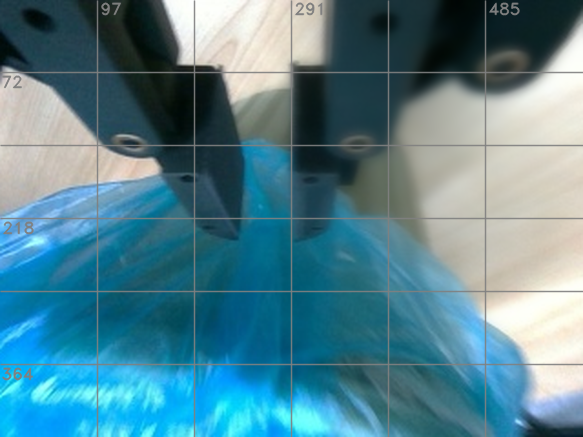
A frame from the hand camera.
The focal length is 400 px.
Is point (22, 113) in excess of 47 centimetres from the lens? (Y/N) N
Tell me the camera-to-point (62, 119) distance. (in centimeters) 29.6
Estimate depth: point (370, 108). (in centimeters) 6.3
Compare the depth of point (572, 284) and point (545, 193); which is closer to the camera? point (545, 193)
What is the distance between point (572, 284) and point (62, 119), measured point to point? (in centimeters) 41.6
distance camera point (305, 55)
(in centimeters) 23.2
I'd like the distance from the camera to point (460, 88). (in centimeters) 22.7
